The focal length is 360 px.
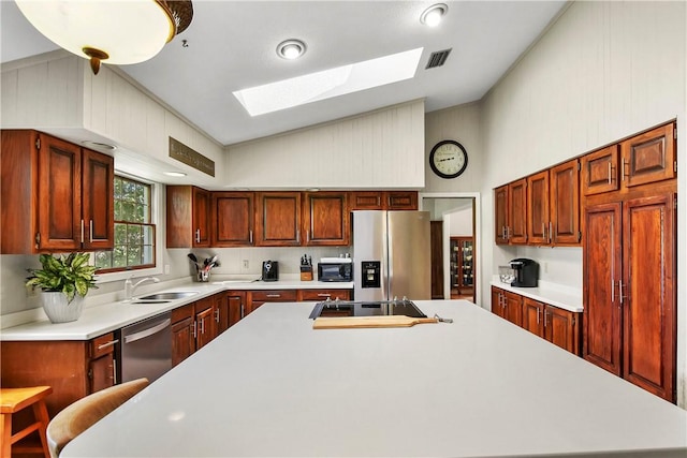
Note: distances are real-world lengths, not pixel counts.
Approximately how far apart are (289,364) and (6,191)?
192cm

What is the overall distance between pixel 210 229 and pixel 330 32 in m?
2.76

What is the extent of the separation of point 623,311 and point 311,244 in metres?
2.99

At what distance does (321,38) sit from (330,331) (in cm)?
191

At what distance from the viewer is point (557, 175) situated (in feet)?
10.5

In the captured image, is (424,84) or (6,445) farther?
(424,84)

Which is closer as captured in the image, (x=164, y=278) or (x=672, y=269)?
(x=672, y=269)

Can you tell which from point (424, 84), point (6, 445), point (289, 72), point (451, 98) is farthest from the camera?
point (451, 98)

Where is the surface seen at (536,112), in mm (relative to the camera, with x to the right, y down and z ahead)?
(1867, -1134, 3516)

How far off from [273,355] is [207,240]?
10.4 feet

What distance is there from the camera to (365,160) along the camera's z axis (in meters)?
4.23

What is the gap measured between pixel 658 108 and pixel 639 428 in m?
2.03

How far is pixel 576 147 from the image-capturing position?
289 cm

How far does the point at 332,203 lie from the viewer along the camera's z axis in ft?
14.4

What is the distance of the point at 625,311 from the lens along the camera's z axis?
2.33 m

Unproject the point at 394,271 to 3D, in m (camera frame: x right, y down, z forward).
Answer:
(0.57, 0.48, 4.02)

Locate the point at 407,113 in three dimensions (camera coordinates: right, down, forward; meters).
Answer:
(0.75, -1.36, 4.27)

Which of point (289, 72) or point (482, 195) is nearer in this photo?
point (289, 72)

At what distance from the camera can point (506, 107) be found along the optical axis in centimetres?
415

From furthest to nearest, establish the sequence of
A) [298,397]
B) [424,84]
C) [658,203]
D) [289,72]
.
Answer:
[424,84] > [289,72] > [658,203] > [298,397]

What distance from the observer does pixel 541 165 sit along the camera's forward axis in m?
3.41

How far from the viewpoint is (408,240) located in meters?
4.04

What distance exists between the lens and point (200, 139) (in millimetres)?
3570
